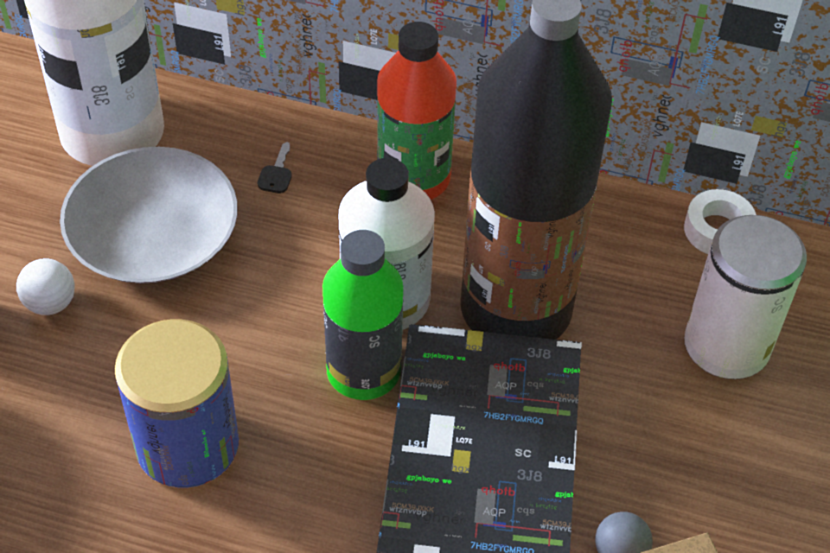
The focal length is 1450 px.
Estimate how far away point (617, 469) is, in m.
1.043
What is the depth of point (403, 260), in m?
1.042
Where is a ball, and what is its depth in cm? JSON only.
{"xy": [45, 287], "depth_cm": 108.2}
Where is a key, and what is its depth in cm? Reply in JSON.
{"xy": [276, 174], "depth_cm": 120.0}
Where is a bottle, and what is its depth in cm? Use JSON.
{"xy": [418, 109], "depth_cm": 110.2}
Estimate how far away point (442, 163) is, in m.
1.165
